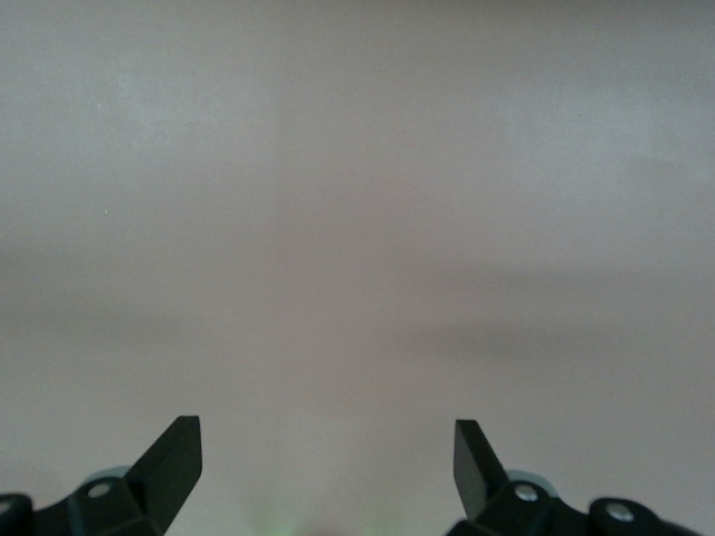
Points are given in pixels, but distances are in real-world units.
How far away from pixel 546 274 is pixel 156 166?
53.6 cm

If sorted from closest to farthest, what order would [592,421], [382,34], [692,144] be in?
[382,34], [692,144], [592,421]

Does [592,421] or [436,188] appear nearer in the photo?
[436,188]

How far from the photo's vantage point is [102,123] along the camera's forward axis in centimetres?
53.5

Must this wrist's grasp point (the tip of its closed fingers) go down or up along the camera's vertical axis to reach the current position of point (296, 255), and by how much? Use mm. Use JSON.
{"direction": "up", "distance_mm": 79}

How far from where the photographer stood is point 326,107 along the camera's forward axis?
54.2 centimetres

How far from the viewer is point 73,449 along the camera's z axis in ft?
2.063

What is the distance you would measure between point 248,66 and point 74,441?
22.95 inches

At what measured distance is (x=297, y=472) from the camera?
648 millimetres

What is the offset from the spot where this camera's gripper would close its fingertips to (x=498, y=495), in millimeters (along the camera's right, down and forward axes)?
(46, -3, -55)

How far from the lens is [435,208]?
22.39 inches

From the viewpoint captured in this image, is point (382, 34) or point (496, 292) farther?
point (496, 292)

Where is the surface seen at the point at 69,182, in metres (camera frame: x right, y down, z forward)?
(-0.371, -0.112, 0.548)

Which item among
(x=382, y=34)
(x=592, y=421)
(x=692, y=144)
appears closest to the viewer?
(x=382, y=34)

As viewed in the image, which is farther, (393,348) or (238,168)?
(393,348)

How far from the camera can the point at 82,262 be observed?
570 millimetres

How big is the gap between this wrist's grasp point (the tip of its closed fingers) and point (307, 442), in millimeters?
517

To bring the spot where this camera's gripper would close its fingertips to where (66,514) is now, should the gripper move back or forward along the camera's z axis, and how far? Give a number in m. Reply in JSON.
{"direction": "back", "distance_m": 0.059}

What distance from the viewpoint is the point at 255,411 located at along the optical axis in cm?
62.3

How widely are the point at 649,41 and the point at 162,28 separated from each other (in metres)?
0.597

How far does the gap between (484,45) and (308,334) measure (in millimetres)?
435

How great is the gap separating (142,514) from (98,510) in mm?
17

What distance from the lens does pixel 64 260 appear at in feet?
1.864

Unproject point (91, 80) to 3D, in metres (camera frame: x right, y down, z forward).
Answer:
(-0.330, -0.231, 0.524)

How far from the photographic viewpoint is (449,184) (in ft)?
1.847

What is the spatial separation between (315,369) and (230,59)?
0.418 metres

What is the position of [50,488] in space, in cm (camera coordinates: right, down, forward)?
(-46.3, 32.8, 64.2)
